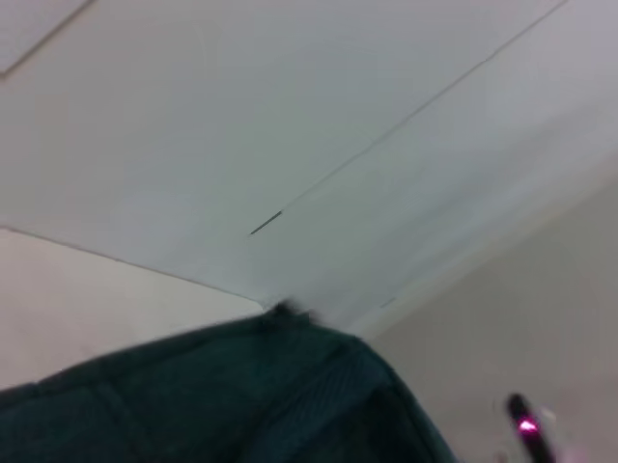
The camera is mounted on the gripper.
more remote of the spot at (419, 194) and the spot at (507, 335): spot at (507, 335)
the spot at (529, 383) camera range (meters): 1.56
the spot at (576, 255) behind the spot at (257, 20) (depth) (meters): 1.16
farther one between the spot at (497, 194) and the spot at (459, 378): spot at (459, 378)
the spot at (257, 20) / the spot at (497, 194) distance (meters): 0.80
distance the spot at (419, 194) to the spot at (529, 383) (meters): 0.91
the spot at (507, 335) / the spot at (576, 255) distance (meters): 0.28
